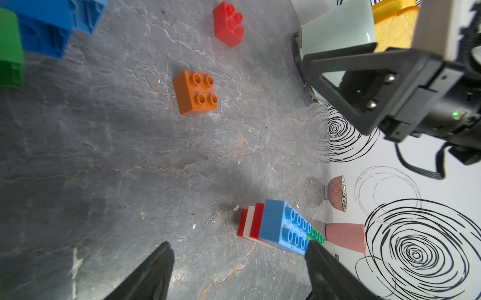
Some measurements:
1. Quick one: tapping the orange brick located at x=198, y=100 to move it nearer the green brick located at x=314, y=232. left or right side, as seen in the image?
left
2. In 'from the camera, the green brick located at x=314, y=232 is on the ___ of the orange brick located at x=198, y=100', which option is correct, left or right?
right
